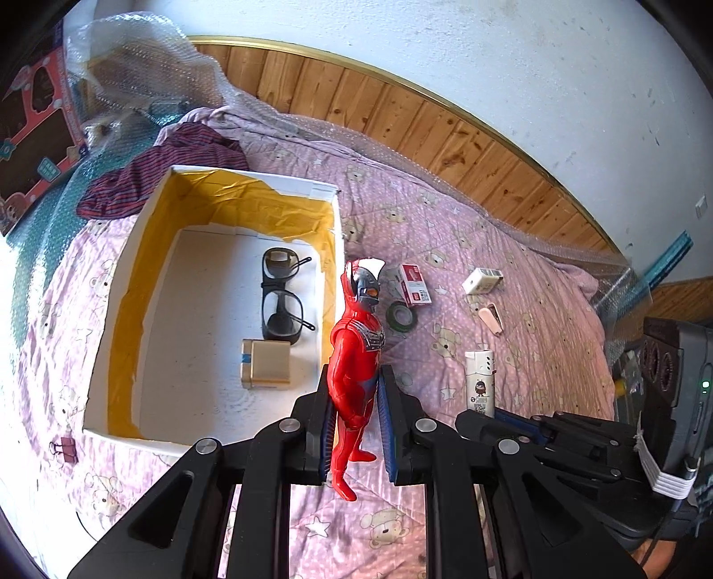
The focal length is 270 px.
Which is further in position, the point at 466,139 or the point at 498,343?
the point at 466,139

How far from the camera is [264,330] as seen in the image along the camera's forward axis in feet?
1.049

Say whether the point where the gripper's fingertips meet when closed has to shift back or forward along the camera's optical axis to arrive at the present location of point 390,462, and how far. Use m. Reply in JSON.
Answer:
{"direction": "back", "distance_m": 0.059}

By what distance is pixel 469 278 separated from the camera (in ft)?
1.640

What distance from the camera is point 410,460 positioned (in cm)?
6.9

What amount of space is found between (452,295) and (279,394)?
34.6 cm

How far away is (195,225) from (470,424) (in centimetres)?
41.7

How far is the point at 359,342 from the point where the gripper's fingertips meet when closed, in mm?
37

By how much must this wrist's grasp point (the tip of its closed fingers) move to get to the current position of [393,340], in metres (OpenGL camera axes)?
(0.055, -0.022, -0.264)

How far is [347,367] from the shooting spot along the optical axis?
97mm

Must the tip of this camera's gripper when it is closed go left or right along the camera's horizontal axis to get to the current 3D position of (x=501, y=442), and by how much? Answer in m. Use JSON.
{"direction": "right", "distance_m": 0.045}

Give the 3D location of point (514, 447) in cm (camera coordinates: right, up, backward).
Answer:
(4.8, -4.4, -6.4)

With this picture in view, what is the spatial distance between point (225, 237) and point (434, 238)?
0.409m

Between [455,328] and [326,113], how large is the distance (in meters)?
0.544

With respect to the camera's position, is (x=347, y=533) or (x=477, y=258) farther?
(x=477, y=258)

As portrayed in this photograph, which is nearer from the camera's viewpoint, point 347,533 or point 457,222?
point 347,533

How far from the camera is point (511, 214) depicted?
0.674 m

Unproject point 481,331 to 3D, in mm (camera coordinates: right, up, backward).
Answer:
(231, -56, -468)

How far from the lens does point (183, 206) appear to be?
31.4 cm

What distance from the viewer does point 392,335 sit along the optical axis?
0.398m

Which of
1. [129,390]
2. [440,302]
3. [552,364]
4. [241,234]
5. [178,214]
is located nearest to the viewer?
[129,390]

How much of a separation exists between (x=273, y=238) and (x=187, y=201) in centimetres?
14.6

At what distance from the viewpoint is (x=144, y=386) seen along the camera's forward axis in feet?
0.776

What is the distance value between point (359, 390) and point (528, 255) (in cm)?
82.1

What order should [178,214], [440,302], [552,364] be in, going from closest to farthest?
1. [178,214]
2. [440,302]
3. [552,364]

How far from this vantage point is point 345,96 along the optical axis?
48.5cm

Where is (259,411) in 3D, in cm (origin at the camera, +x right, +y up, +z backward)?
(-11.1, -12.6, -28.2)
